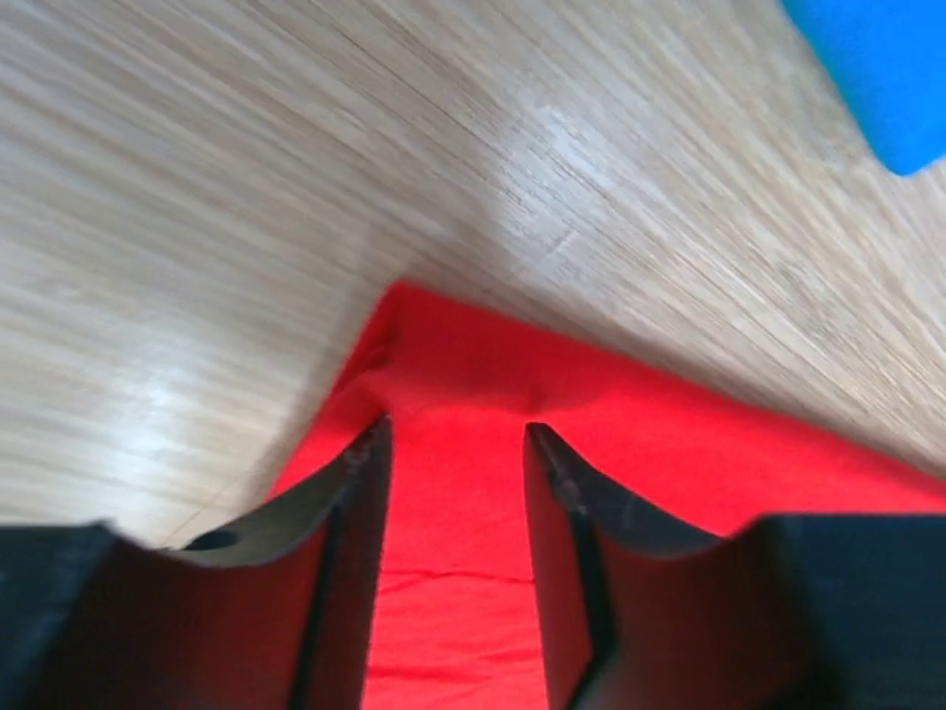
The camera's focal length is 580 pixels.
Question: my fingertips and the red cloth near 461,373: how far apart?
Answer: roughly 15 mm

